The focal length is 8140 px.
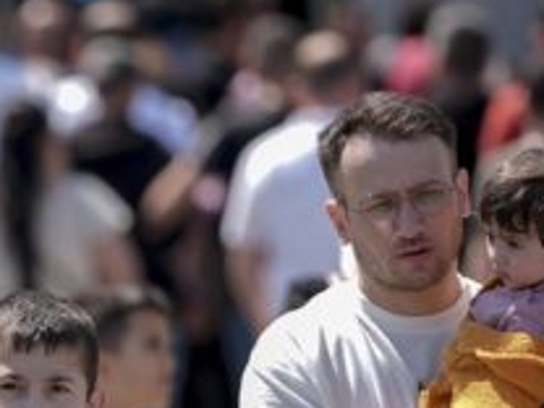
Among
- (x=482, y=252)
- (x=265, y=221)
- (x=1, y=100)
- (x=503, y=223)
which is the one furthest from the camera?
(x=1, y=100)

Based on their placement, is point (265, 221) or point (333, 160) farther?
point (265, 221)

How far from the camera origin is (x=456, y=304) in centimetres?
1272

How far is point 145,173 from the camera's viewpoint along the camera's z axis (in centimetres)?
2892

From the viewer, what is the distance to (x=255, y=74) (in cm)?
3251

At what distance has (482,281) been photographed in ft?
46.0

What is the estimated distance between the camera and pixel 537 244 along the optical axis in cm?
1236

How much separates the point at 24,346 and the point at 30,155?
12279mm

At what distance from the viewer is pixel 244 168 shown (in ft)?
80.6

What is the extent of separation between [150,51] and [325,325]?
21.6m

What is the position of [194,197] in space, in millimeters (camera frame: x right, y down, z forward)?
(-265, -22, 27928)

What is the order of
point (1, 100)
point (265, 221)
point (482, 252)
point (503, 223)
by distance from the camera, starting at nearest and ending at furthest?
point (503, 223) → point (482, 252) → point (265, 221) → point (1, 100)

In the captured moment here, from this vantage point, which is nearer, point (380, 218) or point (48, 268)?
point (380, 218)

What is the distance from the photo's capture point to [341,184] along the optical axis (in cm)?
1272

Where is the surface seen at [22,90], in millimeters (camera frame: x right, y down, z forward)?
(-885, -403, 28830)

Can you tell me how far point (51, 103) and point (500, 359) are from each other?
1793 cm

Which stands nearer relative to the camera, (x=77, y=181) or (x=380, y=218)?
(x=380, y=218)

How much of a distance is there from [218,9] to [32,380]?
27.0m

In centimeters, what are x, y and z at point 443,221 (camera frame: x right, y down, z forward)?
(26, 3, 1256)

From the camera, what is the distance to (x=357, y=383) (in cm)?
1255

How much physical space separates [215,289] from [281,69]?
1.55 metres

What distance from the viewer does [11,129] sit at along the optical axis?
25.0 m

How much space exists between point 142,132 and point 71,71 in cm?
425
